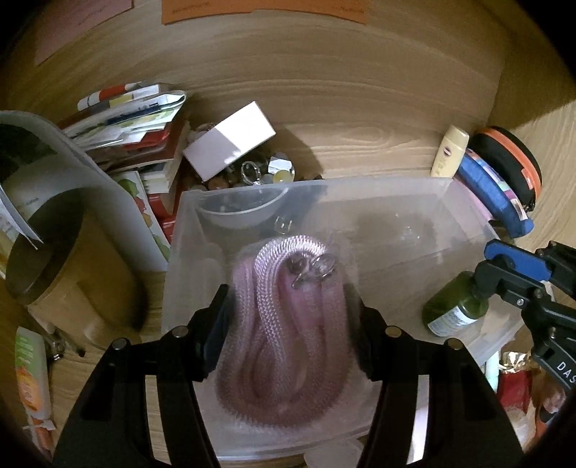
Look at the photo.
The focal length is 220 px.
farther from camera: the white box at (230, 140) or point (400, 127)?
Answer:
The more distant is point (400, 127).
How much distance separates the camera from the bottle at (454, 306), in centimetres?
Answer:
Close to 12.0 centimetres.
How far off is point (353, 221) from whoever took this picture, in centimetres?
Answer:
Maybe 20.8 centimetres.
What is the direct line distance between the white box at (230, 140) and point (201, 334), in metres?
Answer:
Around 0.141 metres.
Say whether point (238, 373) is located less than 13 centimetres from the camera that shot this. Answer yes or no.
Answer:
yes
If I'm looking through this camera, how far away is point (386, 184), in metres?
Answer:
Its depth is about 0.170 metres.
